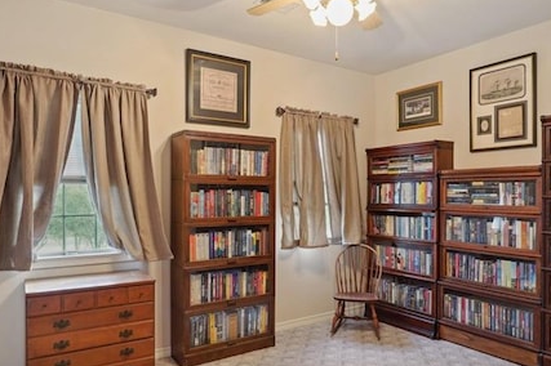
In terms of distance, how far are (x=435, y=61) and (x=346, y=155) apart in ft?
4.22

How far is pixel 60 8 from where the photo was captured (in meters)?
3.08

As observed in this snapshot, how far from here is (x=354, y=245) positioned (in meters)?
4.36

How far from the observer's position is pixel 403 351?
3532mm

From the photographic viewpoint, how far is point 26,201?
269 cm

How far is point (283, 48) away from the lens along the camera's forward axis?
4.04 meters

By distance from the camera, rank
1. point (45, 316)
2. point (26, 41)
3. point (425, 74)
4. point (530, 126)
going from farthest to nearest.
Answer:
point (425, 74)
point (530, 126)
point (26, 41)
point (45, 316)

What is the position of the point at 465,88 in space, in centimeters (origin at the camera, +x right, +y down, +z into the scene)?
(181, -90, 408)

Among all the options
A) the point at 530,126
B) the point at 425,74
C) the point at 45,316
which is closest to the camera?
the point at 45,316

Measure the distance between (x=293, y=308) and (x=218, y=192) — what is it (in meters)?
1.54

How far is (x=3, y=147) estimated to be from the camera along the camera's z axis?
8.79ft

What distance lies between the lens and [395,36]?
375 cm

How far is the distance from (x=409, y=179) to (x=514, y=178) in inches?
39.0

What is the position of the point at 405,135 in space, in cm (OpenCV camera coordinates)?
(142, -50, 463)

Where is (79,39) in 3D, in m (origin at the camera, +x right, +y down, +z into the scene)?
(-1.43, -1.04, 3.13)

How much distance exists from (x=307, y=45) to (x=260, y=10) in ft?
4.68

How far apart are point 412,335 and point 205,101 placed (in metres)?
2.91

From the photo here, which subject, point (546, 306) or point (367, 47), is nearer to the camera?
point (546, 306)

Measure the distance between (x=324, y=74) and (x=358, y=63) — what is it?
0.37 metres

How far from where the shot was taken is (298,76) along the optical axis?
431 cm

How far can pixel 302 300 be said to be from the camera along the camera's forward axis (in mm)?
4258

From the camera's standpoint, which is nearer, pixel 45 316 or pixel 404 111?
pixel 45 316

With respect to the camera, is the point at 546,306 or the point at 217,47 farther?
the point at 217,47
